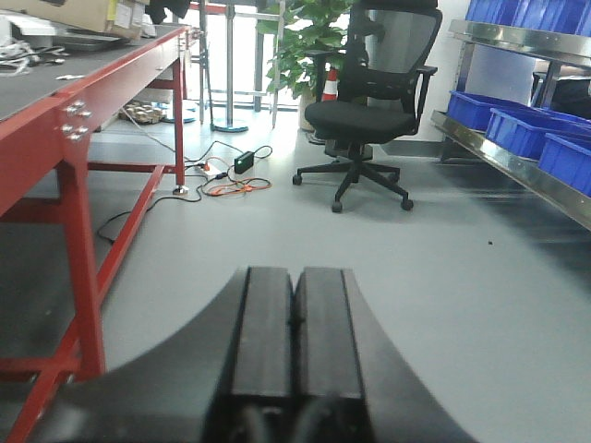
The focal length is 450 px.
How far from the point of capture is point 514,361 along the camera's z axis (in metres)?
1.42

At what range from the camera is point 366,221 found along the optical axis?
7.268 feet

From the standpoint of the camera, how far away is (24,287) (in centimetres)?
150.6

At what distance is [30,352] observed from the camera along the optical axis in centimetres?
133.4

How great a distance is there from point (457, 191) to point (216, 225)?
1558 millimetres

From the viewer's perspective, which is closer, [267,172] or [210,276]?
[210,276]

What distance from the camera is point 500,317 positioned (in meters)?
1.61

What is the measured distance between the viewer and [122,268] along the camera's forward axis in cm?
165.8

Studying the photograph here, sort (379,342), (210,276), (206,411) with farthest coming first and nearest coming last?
(210,276) → (379,342) → (206,411)

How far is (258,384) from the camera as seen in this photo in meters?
0.08

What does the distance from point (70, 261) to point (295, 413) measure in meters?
0.98

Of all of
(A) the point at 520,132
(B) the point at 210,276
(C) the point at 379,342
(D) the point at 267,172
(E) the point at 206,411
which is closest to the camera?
(E) the point at 206,411

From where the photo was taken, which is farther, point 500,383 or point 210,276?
point 210,276

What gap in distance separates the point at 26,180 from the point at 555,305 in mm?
1793

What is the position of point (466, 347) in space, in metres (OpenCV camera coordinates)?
(0.575, 0.464, 1.453)

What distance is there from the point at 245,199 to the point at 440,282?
1.02 metres

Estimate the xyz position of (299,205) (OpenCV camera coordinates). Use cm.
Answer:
(7.5, 2.1, 232.2)

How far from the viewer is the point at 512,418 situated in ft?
3.88

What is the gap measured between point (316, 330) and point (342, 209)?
2.19 meters

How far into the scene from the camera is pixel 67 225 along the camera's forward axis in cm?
89.8

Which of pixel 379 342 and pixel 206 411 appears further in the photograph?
pixel 379 342

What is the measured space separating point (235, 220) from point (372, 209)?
0.72 meters

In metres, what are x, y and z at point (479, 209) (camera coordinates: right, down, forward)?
(1.081, 0.049, 2.545)
